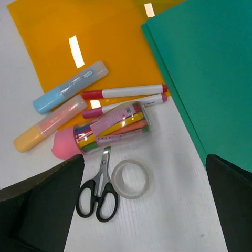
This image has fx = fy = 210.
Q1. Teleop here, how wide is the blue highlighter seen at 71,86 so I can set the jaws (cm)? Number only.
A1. 2.3

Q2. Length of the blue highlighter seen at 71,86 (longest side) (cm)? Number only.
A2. 11.6

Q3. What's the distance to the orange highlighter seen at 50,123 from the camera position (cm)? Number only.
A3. 28.9

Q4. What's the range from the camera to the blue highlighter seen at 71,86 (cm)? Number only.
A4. 29.0

